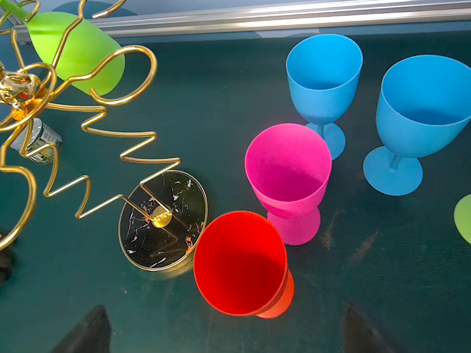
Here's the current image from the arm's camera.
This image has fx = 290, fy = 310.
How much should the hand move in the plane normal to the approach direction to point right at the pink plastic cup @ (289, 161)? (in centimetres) right by 8.5 cm, down by 6.9 cm
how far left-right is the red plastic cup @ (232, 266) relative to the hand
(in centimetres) right by 1.7 cm
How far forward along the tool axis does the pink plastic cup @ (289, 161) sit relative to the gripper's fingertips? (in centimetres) 23.2 cm
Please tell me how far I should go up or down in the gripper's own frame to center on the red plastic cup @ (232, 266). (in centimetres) down by 15.3 cm
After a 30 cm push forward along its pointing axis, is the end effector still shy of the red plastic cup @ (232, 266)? no
